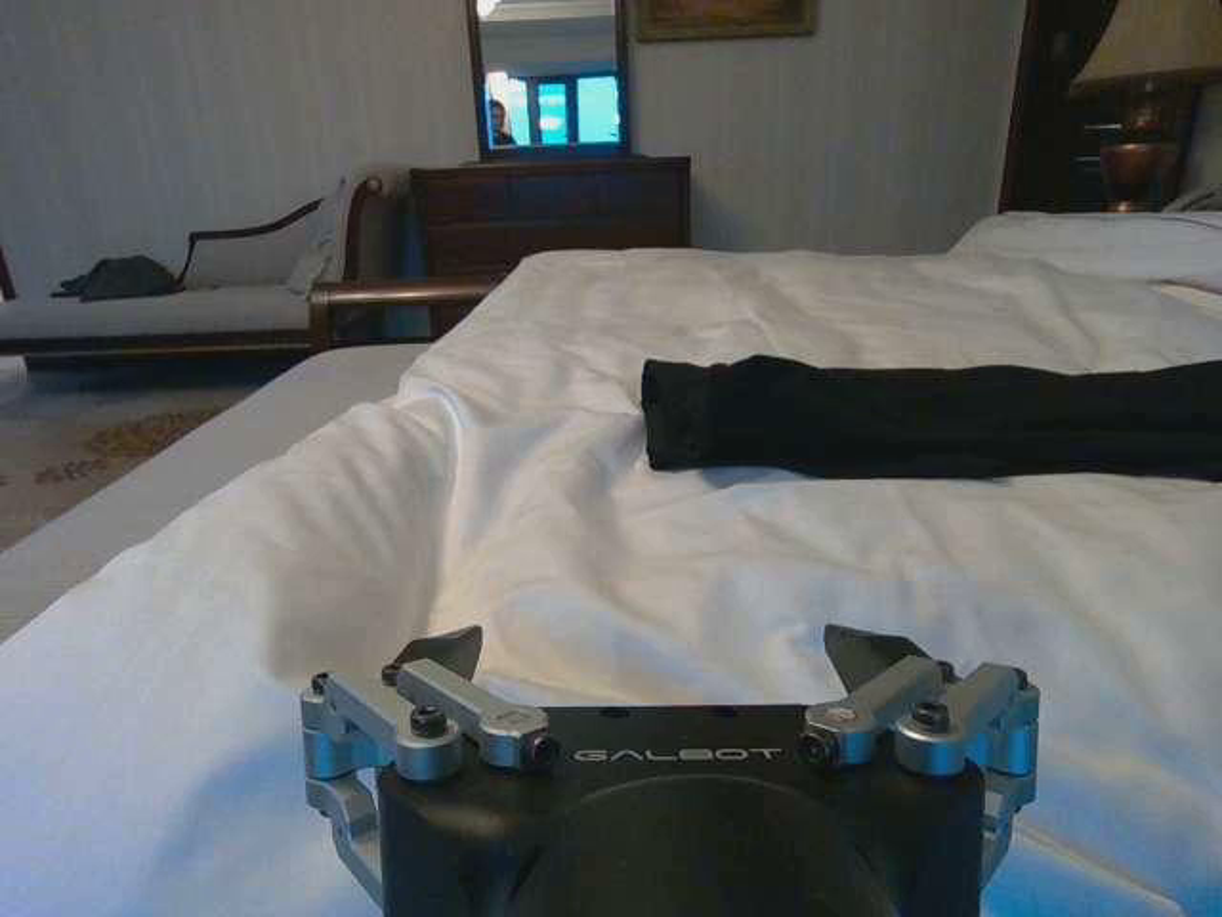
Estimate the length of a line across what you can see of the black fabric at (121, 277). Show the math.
Physical size ≈ 49.5 cm
Edge pixels: (62, 283), (171, 273)
Size in the image = sqrt((171 - 62)^2 + (283 - 273)^2) = 109 px
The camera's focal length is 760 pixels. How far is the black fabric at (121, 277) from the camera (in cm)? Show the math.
Distance from the camera = focal length * physical size / size in the image = 760 * 49.5 / 109 = 345.1 cm
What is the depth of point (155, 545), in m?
0.35
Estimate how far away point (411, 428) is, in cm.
53.7
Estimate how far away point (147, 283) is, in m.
3.32
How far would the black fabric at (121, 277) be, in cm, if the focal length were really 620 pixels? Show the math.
Distance from the camera = focal length * physical size / size in the image = 620 * 49.5 / 109 = 281.6 cm
